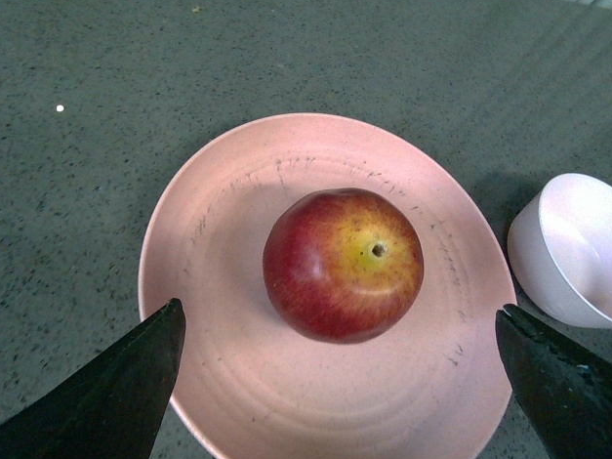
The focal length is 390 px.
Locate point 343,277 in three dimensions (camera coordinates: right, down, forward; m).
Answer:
(0.016, 0.021, 0.168)

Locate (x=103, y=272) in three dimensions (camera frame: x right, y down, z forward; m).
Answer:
(-0.106, 0.023, 0.202)

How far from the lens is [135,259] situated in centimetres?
21.0

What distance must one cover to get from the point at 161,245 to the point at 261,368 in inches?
3.22

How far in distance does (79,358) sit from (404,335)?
0.574 feet

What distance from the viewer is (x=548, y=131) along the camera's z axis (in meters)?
0.39

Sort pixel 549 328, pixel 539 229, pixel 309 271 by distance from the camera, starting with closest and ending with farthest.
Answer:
pixel 549 328, pixel 309 271, pixel 539 229

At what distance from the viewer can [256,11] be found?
340 millimetres

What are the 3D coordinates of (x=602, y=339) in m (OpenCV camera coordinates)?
(0.218, 0.081, 0.284)

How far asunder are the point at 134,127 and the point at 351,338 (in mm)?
188

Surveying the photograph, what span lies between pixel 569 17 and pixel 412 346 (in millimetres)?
567

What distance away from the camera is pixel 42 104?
23.7cm

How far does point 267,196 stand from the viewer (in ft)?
0.82

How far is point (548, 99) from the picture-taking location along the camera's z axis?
424 millimetres

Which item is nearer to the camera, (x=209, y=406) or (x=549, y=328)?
(x=549, y=328)

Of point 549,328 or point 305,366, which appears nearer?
point 549,328

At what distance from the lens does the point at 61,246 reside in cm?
20.2

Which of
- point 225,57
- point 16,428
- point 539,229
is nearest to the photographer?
point 16,428

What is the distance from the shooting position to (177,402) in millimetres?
164

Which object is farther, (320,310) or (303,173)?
(303,173)

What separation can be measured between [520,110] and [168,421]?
41.3cm

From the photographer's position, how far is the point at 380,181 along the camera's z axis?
0.28m

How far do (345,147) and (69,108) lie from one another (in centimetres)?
17.9
